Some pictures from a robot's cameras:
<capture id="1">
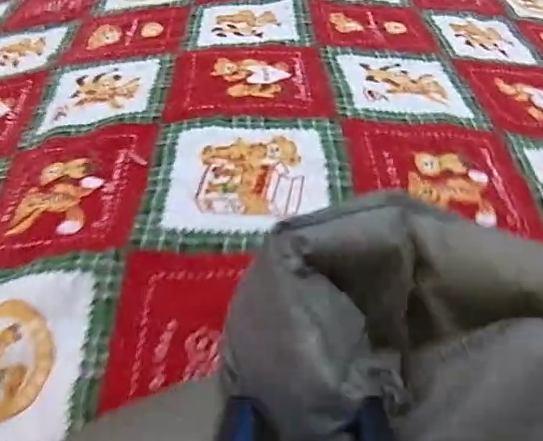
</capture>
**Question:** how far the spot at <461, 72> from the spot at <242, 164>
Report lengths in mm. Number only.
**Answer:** 182

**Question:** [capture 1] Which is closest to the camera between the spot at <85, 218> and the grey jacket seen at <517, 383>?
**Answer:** grey jacket seen at <517, 383>

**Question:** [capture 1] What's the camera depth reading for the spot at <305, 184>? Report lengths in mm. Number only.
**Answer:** 229

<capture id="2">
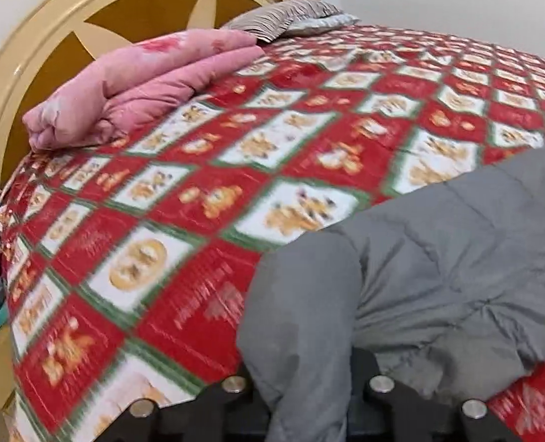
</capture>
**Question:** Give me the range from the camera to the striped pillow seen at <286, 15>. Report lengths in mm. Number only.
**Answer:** 1026

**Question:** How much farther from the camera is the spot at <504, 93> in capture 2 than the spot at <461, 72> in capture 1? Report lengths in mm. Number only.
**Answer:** 88

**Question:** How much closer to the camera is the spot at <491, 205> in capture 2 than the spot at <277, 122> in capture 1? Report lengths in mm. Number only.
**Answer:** 82

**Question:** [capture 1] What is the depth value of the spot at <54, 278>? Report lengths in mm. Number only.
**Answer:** 195

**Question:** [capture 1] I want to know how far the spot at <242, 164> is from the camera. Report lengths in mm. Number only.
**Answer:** 238

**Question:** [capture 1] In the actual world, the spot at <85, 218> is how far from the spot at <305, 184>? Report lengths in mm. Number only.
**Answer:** 104

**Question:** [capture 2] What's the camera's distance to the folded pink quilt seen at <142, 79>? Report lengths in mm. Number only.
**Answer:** 499

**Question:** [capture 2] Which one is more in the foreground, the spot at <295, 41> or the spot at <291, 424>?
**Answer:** spot at <291, 424>

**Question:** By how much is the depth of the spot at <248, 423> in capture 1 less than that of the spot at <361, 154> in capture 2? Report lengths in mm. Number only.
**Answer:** 184

